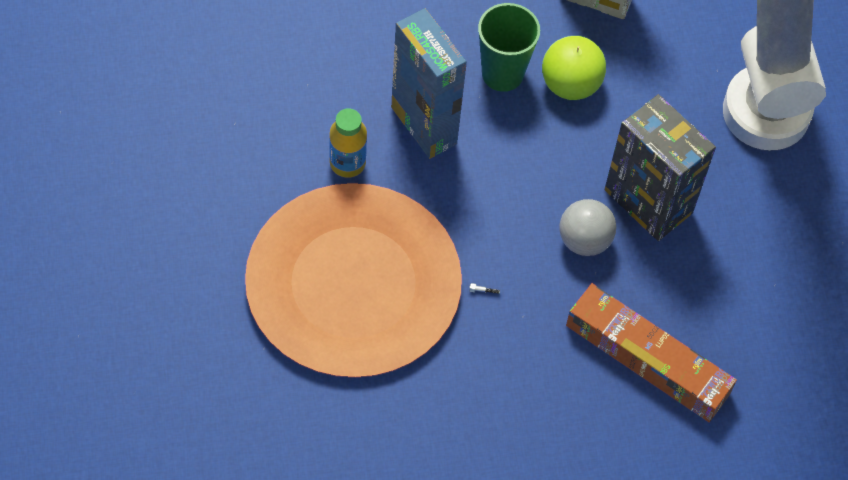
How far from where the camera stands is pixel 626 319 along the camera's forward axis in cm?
221.5

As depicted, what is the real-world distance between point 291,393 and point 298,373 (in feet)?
0.085

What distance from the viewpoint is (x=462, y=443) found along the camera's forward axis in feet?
7.146

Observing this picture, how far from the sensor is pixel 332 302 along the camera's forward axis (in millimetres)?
2249

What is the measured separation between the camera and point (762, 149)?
2371 mm

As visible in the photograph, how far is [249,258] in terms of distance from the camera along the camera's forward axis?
2.258m

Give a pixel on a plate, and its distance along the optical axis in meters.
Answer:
[353,280], 2.263 meters

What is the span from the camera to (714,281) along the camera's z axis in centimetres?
228.8

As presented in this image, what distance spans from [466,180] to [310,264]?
220 millimetres

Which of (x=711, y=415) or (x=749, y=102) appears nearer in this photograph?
(x=711, y=415)

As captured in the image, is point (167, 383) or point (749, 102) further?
point (749, 102)

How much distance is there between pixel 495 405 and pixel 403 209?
26.7 centimetres

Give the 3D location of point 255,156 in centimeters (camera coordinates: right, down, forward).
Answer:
(-20.4, -10.1, 234.0)

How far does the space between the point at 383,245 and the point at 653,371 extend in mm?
351

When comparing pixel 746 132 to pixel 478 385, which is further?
pixel 746 132

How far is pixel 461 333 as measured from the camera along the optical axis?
224.2 centimetres

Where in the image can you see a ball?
[587, 227]

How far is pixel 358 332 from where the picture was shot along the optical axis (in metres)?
2.232

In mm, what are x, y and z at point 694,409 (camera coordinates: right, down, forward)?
(307, 193, 2201)
